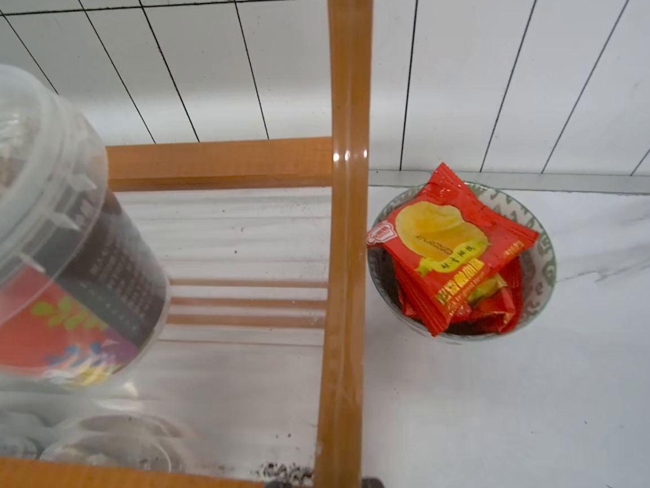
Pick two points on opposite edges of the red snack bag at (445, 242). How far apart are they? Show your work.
True size ≈ 7.3 cm
Edges: (407, 203), (483, 281)
Apparent size = sqrt((483 - 407)^2 + (281 - 203)^2) = 109 px
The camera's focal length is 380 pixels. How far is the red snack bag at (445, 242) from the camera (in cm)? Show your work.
Distance from the camera = focal length * true size / apparent size = 380 * 7.3 / 109 = 25.4 cm
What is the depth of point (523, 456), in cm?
23.8
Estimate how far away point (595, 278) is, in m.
0.292
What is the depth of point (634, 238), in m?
0.306
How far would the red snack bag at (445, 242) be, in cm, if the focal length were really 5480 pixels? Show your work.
Distance from the camera = focal length * true size / apparent size = 5480 * 7.3 / 109 = 367.0 cm
